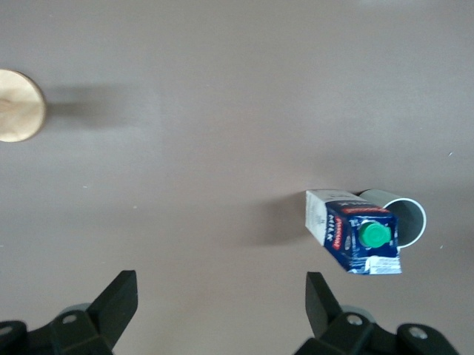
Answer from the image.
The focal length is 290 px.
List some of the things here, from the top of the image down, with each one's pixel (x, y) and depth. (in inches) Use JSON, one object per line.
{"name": "round wooden disc", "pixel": [22, 103], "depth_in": 19.8}
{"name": "blue milk carton", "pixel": [361, 234], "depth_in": 13.9}

